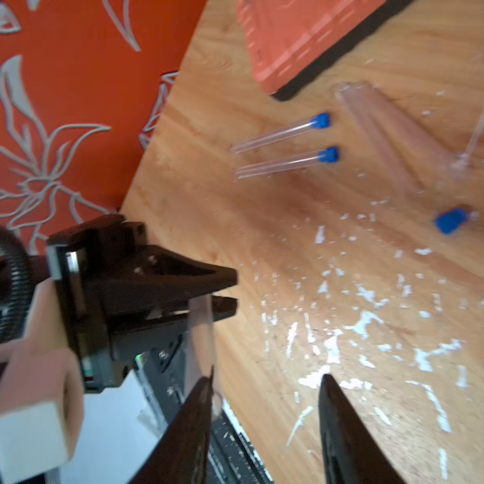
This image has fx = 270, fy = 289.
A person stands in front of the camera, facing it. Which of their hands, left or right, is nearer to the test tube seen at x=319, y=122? left
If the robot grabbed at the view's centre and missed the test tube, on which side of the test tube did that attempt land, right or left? left
